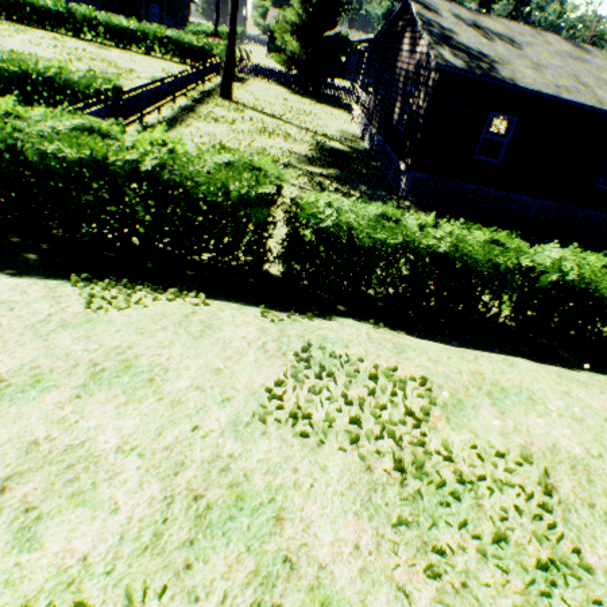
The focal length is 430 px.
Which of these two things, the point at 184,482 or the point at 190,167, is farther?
the point at 190,167

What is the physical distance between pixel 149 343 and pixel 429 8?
15810 mm

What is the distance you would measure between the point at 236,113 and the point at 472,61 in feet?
42.6

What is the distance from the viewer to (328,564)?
281 centimetres

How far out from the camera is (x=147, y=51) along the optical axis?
3354 cm

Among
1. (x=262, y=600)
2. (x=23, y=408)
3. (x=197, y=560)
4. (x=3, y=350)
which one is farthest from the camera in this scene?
(x=3, y=350)

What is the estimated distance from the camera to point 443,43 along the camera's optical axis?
12257mm

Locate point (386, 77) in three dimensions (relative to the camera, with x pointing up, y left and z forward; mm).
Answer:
(10972, -4052, 19681)

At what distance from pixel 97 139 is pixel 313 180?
863cm

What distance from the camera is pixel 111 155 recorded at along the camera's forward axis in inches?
265

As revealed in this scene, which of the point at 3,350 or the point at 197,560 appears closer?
the point at 197,560

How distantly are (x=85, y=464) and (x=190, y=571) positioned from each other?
1186mm

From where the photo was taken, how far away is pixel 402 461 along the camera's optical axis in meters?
3.59

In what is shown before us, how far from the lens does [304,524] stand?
3.05 metres

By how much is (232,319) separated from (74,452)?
2.74m

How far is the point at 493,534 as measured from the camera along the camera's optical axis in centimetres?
306

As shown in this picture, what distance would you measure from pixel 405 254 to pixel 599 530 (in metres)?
4.92

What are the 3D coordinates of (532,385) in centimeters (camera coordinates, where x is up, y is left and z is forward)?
(-97, -276, 501)

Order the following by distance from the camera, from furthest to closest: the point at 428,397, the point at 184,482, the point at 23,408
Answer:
the point at 428,397 → the point at 23,408 → the point at 184,482

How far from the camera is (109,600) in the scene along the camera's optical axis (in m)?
2.61

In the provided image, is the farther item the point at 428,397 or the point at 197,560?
the point at 428,397

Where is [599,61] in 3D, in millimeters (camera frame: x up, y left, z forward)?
(9604, -11749, 15159)

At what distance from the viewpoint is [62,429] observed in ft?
12.3
